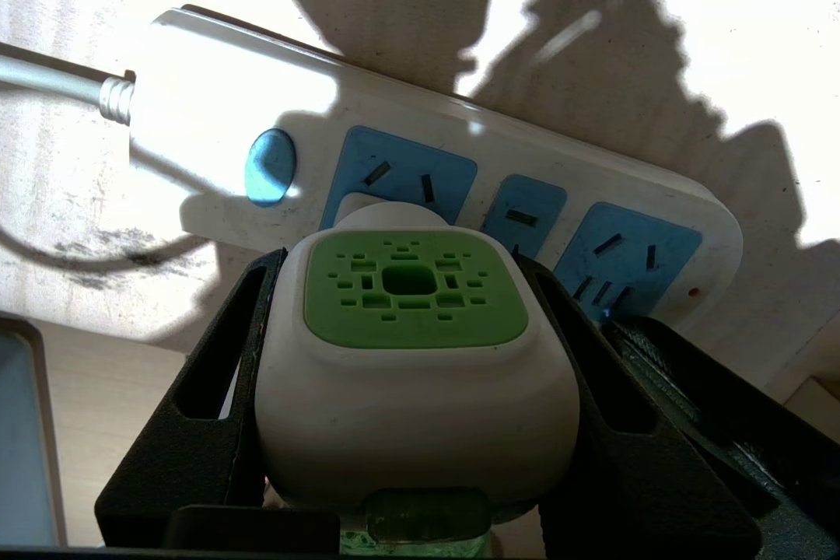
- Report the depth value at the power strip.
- 0.125 m
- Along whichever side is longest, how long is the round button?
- 0.021 m
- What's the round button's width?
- 0.013 m
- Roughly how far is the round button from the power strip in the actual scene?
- 0.018 m
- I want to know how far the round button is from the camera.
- 0.132 m
